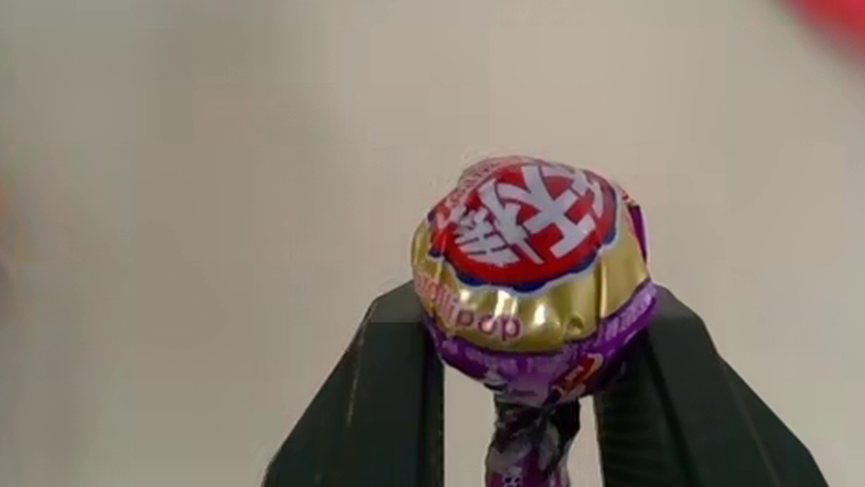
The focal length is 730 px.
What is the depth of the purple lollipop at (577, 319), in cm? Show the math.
Physical size ≈ 2.3 cm
Edges: (446, 364), (657, 293)
Size in the image = √((657 - 446)² + (364 - 293)²) = 223 px
Distance from the camera = focal length · physical size / size in the image = 730 · 2.3 / 223 = 7.5 cm
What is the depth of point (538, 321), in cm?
7.1
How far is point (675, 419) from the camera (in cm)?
6.6
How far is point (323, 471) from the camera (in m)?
0.063
